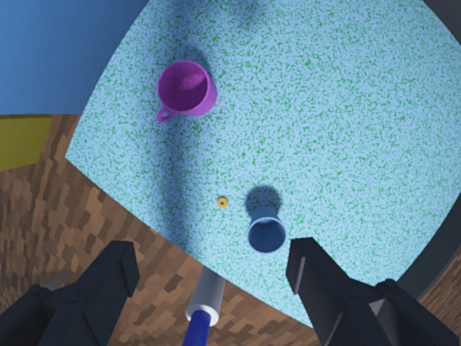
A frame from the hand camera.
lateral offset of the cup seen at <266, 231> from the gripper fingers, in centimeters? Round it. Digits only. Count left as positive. -12
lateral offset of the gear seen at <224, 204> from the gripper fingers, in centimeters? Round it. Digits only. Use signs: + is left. -3
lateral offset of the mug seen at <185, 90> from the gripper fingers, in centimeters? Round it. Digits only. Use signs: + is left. +5
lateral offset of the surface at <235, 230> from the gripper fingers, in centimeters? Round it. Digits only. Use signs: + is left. -6
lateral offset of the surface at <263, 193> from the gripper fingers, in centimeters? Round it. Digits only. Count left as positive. -11
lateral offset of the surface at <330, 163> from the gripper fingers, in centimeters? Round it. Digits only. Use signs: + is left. -25
